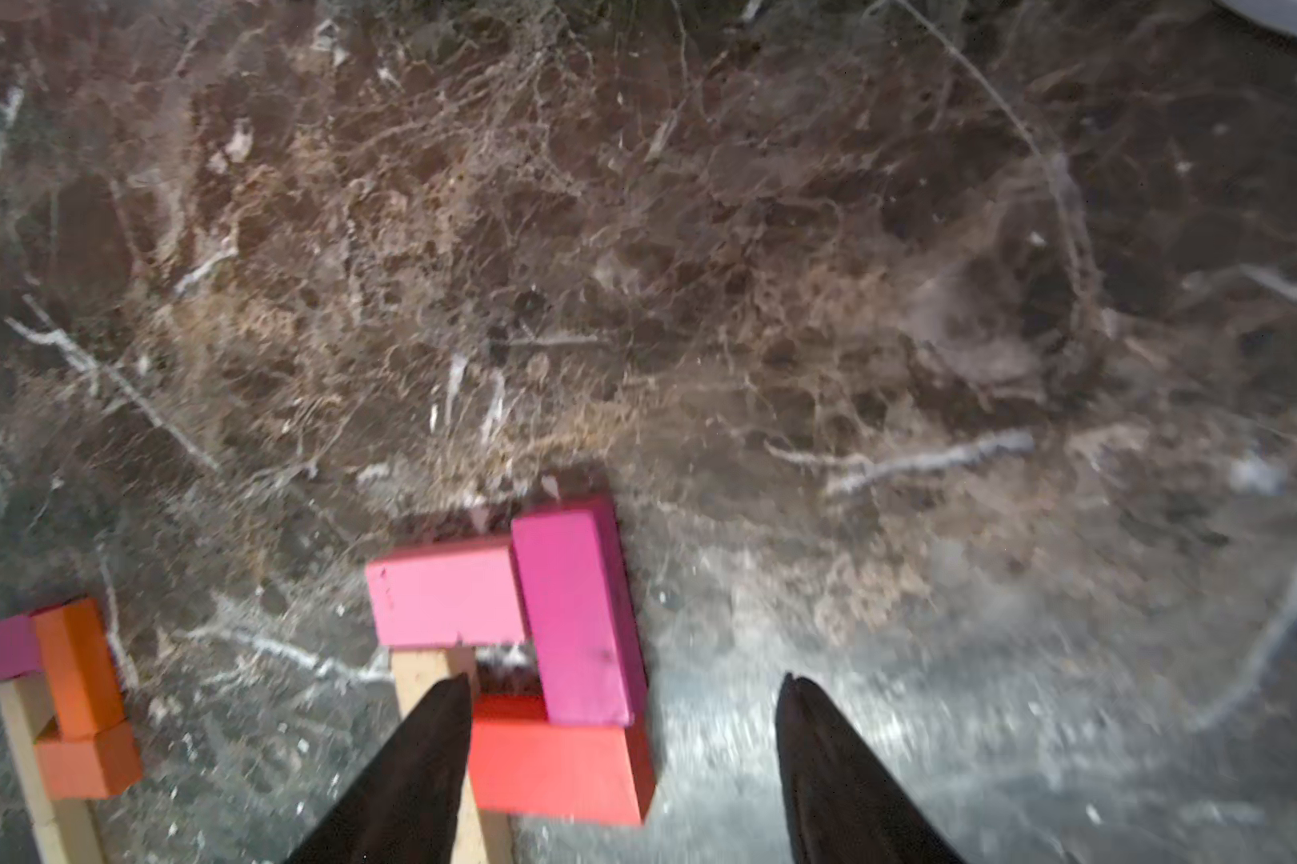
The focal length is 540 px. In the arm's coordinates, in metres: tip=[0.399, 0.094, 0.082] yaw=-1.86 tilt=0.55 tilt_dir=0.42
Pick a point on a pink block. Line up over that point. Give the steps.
Pink block: pixel (569, 555)
Spot straight below the gripper: (706, 568)
Error right in the picture ≈ -0.038 m
Error up in the picture ≈ 0.003 m
Picture right, in the arm's axes = (cos(yaw), sin(yaw)) = (cos(-1.86), sin(-1.86)) = (-0.285, -0.958)
Picture up, in the arm's axes = (-sin(yaw), cos(yaw)) = (0.958, -0.285)
Move = error right × picture right + error up × picture up = -0.038 × (-0.285, -0.958) + 0.003 × (0.958, -0.285) = (0.014, 0.036) m
New position = tip + move = (0.399, 0.094) + (0.014, 0.036) = (0.413, 0.130) m
Length of the move = √(0.014² + 0.036²) = 0.039 m
Lined up before the move (within 0.02 m)? 0.039 ≥ 0.02, so no
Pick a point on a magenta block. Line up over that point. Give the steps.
Magenta block: pixel (9, 642)
Spot straight below the gripper: (706, 568)
Error right in the picture ≈ -0.368 m
Error up in the picture ≈ -0.084 m
Picture right, in the arm's axes = (cos(yaw), sin(yaw)) = (cos(-1.86), sin(-1.86)) = (-0.285, -0.958)
Picture up, in the arm's axes = (-sin(yaw), cos(yaw)) = (0.958, -0.285)
Move = error right × picture right + error up × picture up = -0.368 × (-0.285, -0.958) + (-0.084) × (0.958, -0.285) = (0.024, 0.376) m
New position = tip + move = (0.399, 0.094) + (0.024, 0.376) = (0.423, 0.470) m
Length of the move = √(0.024² + 0.376²) = 0.377 m
Lined up before the move (within 0.02 m)? 0.377 ≥ 0.02, so no
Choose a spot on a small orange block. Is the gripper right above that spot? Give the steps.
Small orange block: pixel (94, 766)
Spot straight below the gripper: (706, 568)
Error right in the picture ≈ -0.300 m
Error up in the picture ≈ -0.131 m
Picture right, in the arm's axes = (cos(yaw), sin(yaw)) = (cos(-1.86), sin(-1.86)) = (-0.285, -0.958)
Picture up, in the arm's axes = (-sin(yaw), cos(yaw)) = (0.958, -0.285)
Move = error right × picture right + error up × picture up = -0.300 × (-0.285, -0.958) + (-0.131) × (0.958, -0.285) = (-0.040, 0.325) m
New position = tip + move = (0.399, 0.094) + (-0.040, 0.325) = (0.359, 0.419) m
Length of the move = √((-0.040)² + 0.325²) = 0.327 m
Lined up (within 0.02 m)? 0.327 ≥ 0.02, so no
